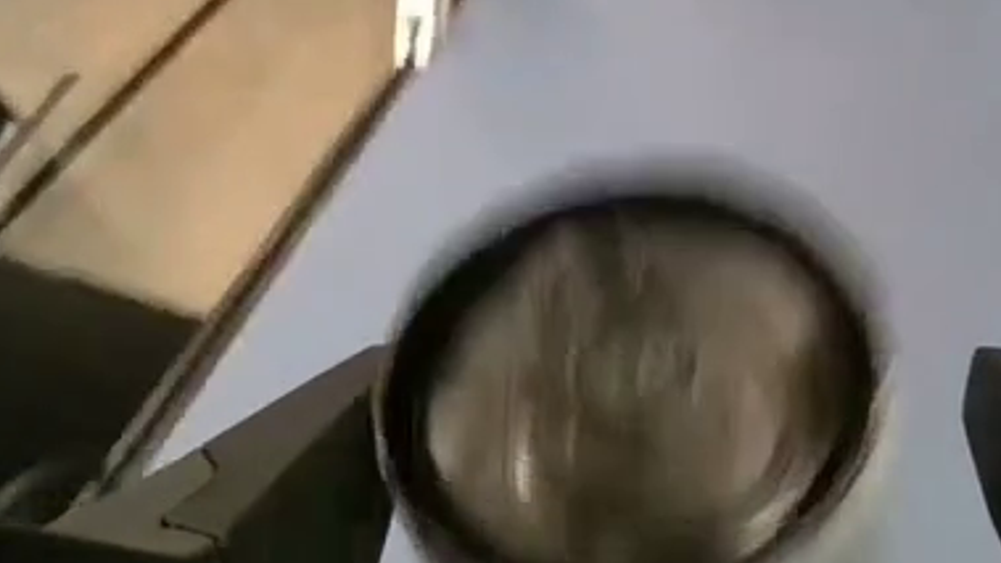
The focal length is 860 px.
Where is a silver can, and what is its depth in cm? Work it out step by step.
Pixel: (635, 400)
Endpoints: (381, 449), (886, 449)
Span in the image = 886 - 381 = 505 px
Real span ≈ 4.9 cm
Distance = focal length · real span / span in the image = 860 · 4.9 / 505 = 8.3 cm
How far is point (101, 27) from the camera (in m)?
2.301
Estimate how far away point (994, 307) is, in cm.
26.1
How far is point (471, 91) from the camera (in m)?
0.390
